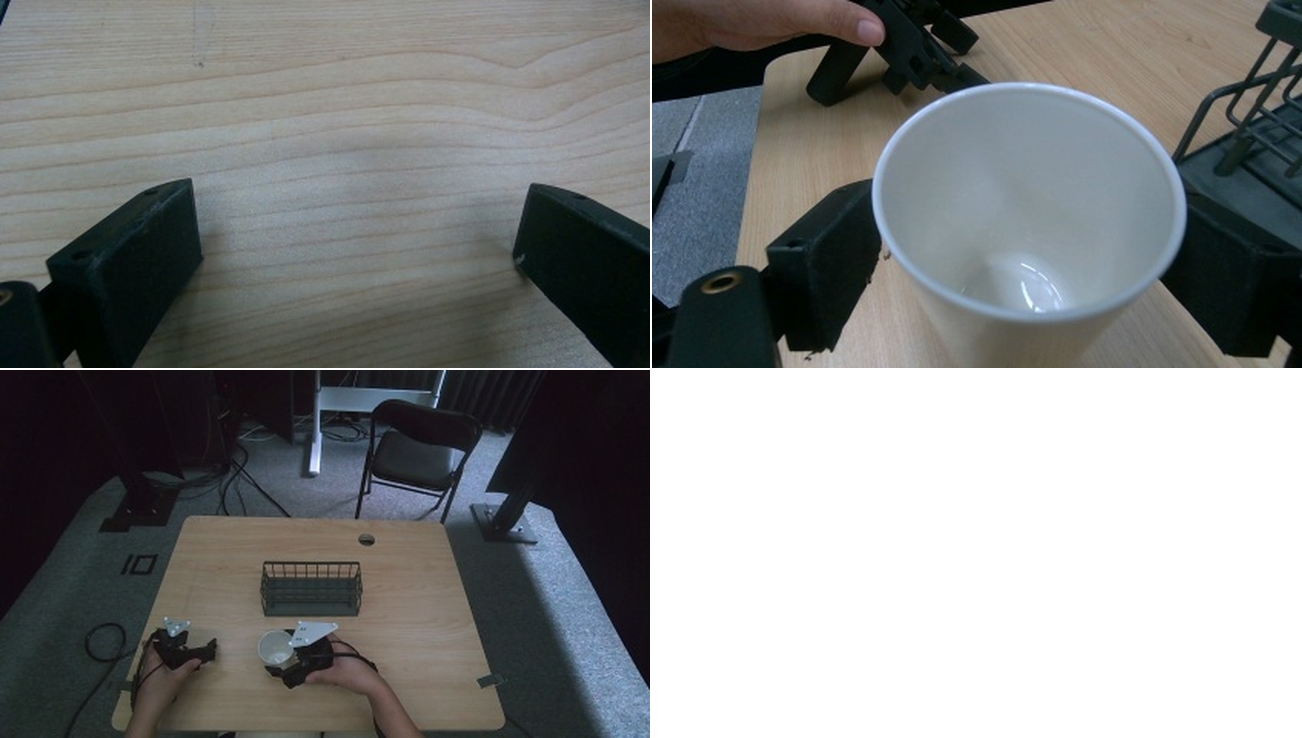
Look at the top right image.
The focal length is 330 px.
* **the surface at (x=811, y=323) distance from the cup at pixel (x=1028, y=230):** 94 mm
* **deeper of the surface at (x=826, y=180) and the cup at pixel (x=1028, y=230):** the surface at (x=826, y=180)
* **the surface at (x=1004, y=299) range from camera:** 140 mm
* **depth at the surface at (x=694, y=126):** 1328 mm
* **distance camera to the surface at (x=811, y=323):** 64 mm
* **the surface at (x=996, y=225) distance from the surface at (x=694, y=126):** 1667 mm
